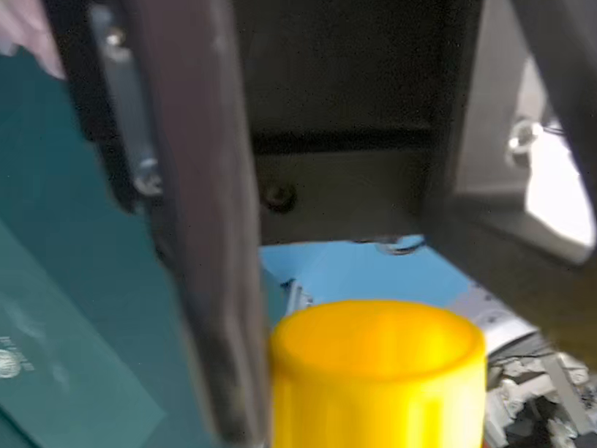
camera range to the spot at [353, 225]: 10.7 centimetres.
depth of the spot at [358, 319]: 7.0 centimetres.
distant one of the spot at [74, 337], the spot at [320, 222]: The spot at [74, 337].
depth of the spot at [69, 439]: 35.6 centimetres.
